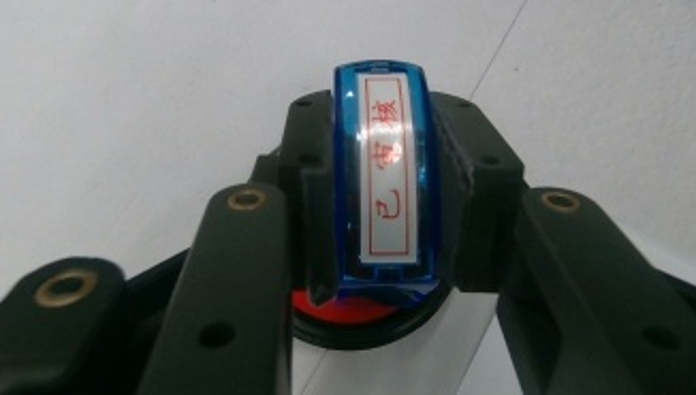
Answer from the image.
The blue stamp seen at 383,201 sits 9cm from the camera.
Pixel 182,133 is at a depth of 16cm.
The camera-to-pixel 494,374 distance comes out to 14cm.
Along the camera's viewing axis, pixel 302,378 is 14cm out.
